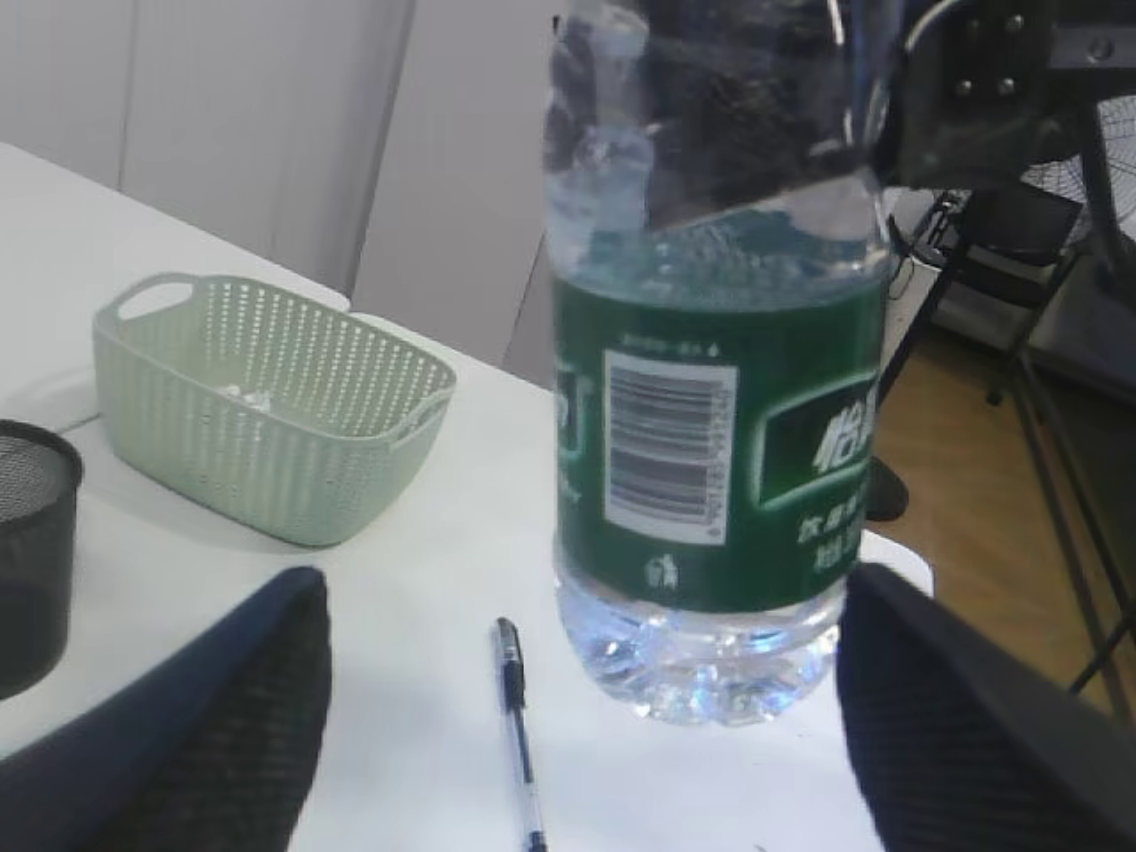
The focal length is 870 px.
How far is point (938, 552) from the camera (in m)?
2.321
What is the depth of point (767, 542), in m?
0.197
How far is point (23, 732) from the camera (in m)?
0.386
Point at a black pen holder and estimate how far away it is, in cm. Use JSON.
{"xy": [27, 551], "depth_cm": 36.8}
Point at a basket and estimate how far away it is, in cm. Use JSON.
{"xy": [267, 426], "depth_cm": 49.4}
